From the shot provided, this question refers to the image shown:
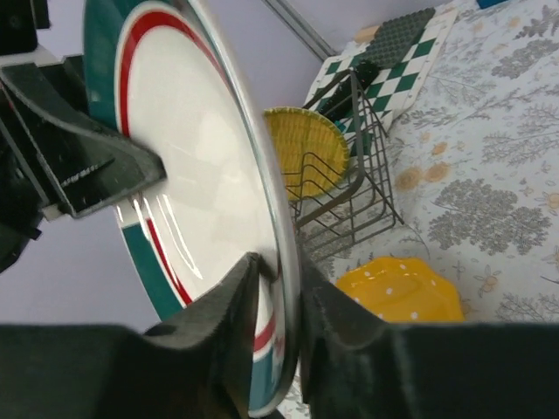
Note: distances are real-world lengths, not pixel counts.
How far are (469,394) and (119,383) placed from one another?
0.029 meters

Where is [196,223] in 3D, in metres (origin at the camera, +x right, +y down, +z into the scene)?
(-0.044, 0.007, 0.200)

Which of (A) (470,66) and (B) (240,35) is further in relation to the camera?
(B) (240,35)

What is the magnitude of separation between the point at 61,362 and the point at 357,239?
49.2 centimetres

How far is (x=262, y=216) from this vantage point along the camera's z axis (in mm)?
143

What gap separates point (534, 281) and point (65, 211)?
373 mm

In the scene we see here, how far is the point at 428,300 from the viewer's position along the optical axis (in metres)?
0.373

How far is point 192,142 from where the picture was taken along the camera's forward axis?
0.177m

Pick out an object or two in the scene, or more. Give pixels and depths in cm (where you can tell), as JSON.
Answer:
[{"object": "rack", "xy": [349, 188]}, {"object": "yellowish plate", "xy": [306, 140], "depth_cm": 55.0}]

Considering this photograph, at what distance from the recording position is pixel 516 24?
0.504 meters

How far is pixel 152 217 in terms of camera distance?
0.243 metres

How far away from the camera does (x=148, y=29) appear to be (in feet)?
0.557

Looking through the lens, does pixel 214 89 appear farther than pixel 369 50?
No

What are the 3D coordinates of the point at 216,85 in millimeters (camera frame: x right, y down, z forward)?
(-24, -47, 145)

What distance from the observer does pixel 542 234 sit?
0.337 m

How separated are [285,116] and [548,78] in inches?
12.22

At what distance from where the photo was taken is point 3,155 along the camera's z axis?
30.0cm

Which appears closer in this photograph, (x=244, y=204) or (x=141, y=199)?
(x=244, y=204)
